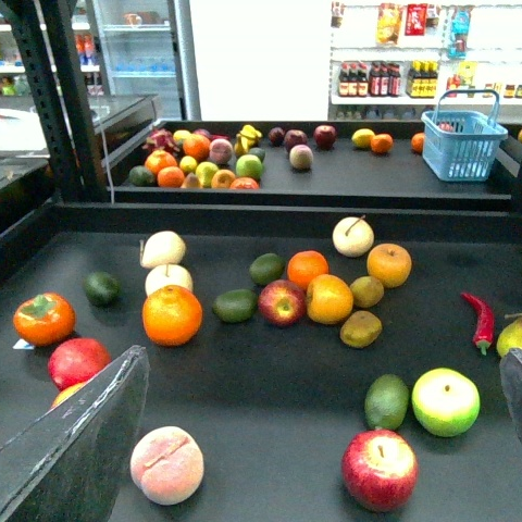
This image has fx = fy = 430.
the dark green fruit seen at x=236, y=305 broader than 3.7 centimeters yes
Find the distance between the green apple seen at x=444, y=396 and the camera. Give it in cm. 55.1 centimeters
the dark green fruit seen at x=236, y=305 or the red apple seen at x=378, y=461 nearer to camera the red apple
